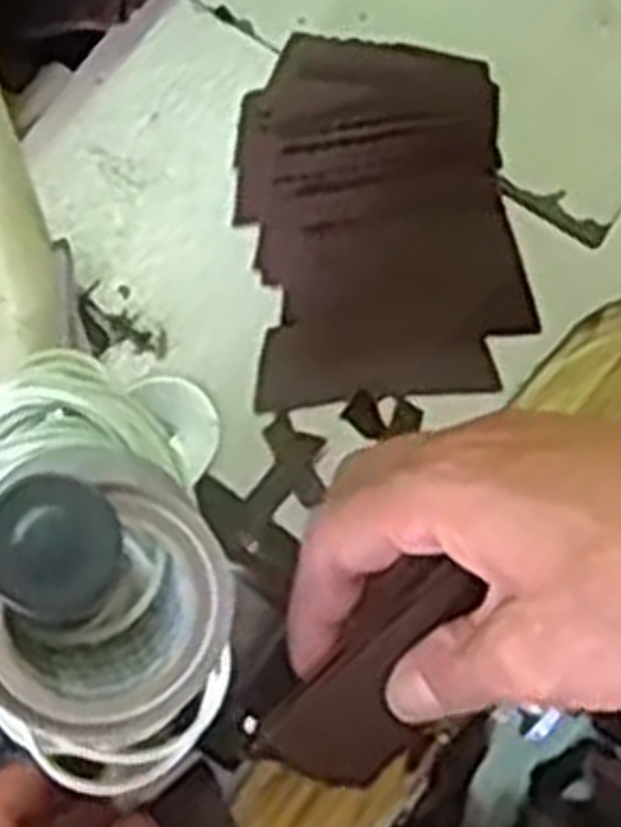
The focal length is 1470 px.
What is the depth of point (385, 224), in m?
0.460
